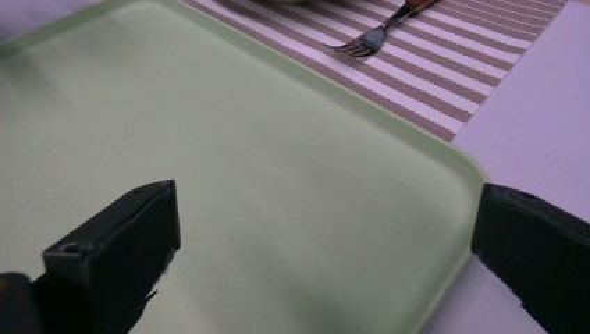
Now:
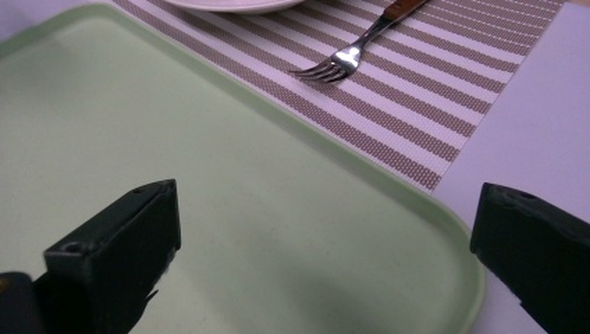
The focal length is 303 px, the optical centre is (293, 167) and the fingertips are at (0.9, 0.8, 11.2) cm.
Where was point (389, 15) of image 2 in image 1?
[409, 5]
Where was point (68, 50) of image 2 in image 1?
[122, 27]
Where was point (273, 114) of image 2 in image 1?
[308, 79]
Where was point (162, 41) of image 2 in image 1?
[208, 19]
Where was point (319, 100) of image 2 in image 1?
[347, 72]
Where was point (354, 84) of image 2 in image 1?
[378, 60]
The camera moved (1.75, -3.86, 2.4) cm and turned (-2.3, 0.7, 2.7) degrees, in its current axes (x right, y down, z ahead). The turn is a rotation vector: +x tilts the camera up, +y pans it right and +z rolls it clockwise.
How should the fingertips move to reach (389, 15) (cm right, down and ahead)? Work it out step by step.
Same point in image 1: (409, 5)
Lens distortion: small
Corrected for the turn = (409, 5) rotated by (2.3, -0.7, -2.7) degrees = (399, -16)
Parallax in y = -16 − 15 = -31 px
Pixels from centre = -16 − 167 = -183 px
Depth = (focal length × move down − pixels from centre × move ahead) / parallax = (303 × (-3.86) − (-183) × 2.4) / (-31) = (-1169.58 − (-439.2)) / (-31) = -730.38 / (-31) = 23.6 cm
Right of the camera ≈ 7.5 cm
Down from the camera ≈ -12.0 cm
From the fingertips = (right, down, depth) − fingertips = (7.5, -12.0, 23.6) − (0.9, 0.8, 11.2) = (6.6, -12.8, 12.4) cm
Is that point where the fingertips would close? no
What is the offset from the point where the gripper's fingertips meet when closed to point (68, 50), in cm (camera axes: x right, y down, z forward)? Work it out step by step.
Same point in image 1: (122, 27)
Lens distortion: small
Corrected for the turn = (122, 27) rotated by (2.3, -0.7, -2.7) degrees = (107, 19)
Parallax in x = 107 − 68 = 39 px
Pixels from centre = 107 − 293 = -186 px
Depth = (focal length × move right − pixels from centre × move ahead) / parallax = (303 × 1.75 − (-186) × 2.4) / 39 = (530.25 − (-446.4)) / 39 = 976.65 / 39 = 25.0 cm
Right of the camera ≈ -18.8 cm
Down from the camera ≈ -9.8 cm
From the fingertips = (right, down, depth) − fingertips = (-18.8, -9.8, 25.0) − (0.9, 0.8, 11.2) = (-19.7, -10.6, 13.8) cm
Is that point where the fingertips would close? no
